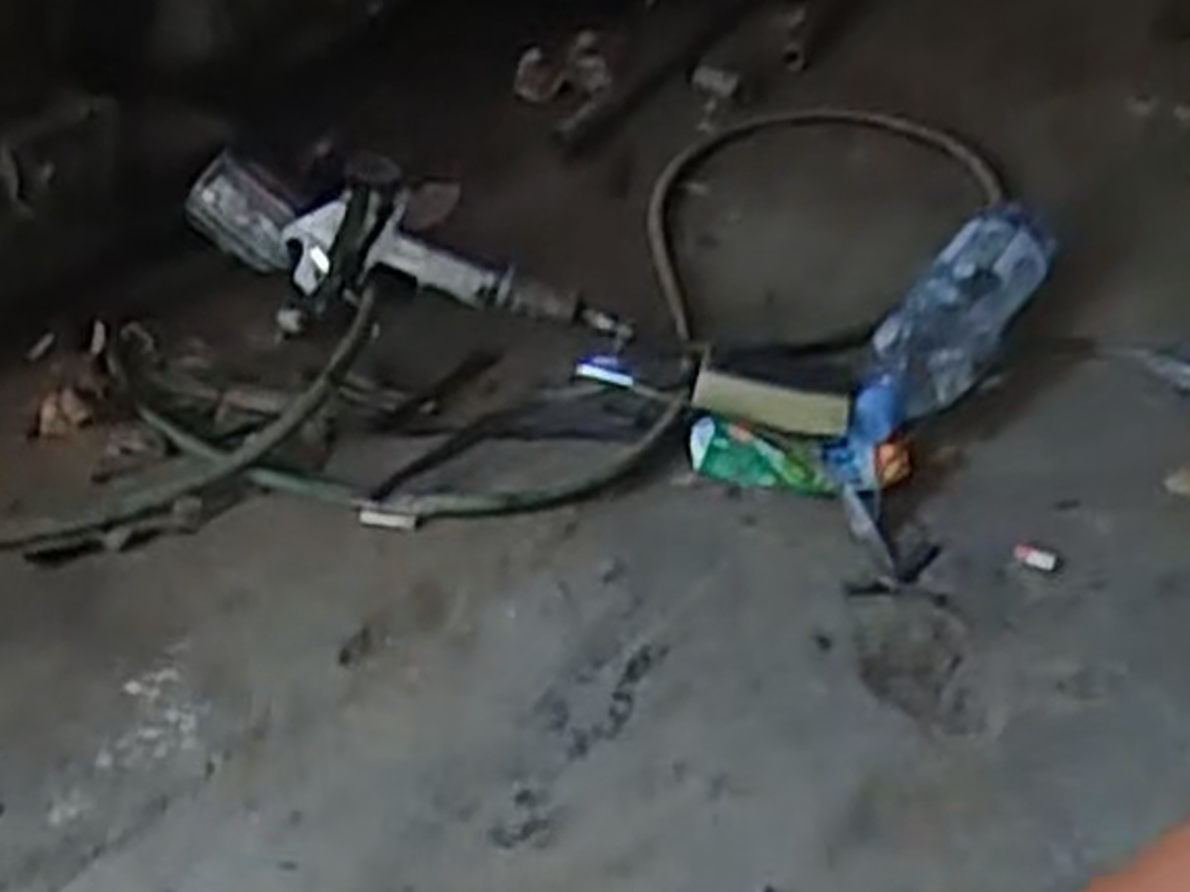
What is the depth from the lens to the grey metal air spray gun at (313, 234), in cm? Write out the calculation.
Edges: (185, 206), (634, 330)
Actual span parallel to the image plane ~ 34.8 cm
Apparent span = sqrt((634 - 185)**2 + (330 - 206)**2) = 466 px
Focal length ~ 1560 px
Depth = focal length * actual span / apparent span = 1560 * 34.8 / 466 = 116.5 cm
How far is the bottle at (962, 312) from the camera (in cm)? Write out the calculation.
Edges: (1036, 221), (856, 445)
Actual span parallel to the image plane ~ 19.9 cm
Apparent span = sqrt((1036 - 856)**2 + (445 - 221)**2) = 287 px
Depth = focal length * actual span / apparent span = 1560 * 19.9 / 287 = 108.2 cm
